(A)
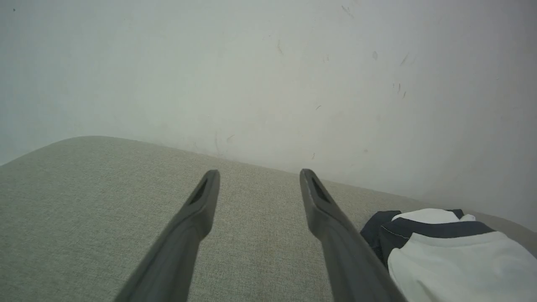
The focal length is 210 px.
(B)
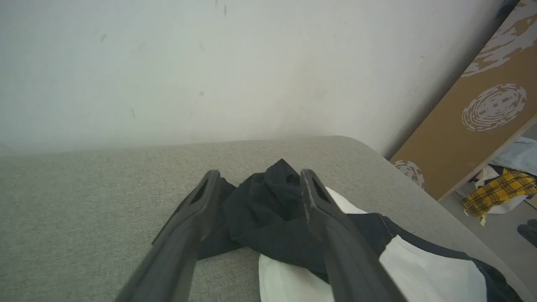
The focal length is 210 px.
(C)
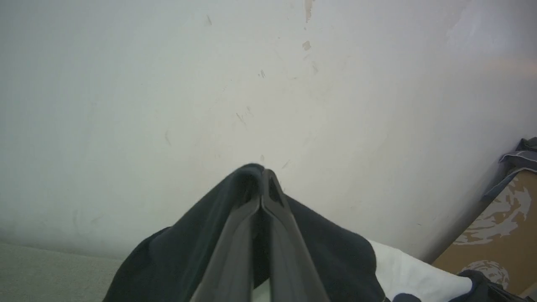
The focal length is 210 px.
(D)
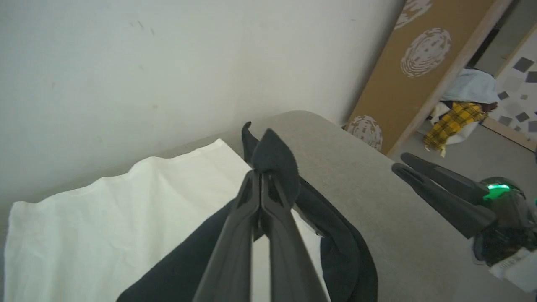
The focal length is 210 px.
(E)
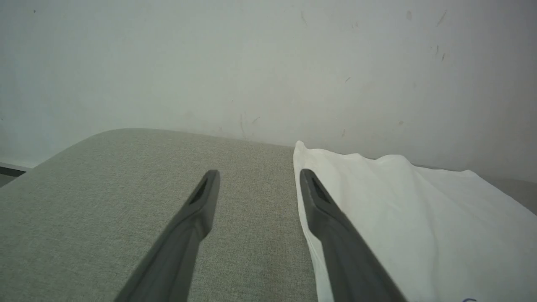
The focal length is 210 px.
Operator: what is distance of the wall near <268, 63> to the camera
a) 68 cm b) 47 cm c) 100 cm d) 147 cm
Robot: b) 47 cm
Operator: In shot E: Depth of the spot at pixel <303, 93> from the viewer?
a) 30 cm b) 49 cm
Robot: b) 49 cm
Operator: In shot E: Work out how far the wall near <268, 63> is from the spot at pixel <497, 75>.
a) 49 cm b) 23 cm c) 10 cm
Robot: a) 49 cm
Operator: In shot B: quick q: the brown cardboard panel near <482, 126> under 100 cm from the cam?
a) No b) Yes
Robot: b) Yes
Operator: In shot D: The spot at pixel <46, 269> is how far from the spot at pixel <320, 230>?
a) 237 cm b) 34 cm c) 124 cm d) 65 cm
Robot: b) 34 cm
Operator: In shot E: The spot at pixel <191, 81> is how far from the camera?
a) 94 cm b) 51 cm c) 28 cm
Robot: b) 51 cm
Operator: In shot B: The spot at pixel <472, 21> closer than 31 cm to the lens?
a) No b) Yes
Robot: a) No
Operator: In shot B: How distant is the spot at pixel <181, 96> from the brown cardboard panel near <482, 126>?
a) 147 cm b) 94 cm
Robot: b) 94 cm
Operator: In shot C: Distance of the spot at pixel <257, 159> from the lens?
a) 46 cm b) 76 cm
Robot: a) 46 cm
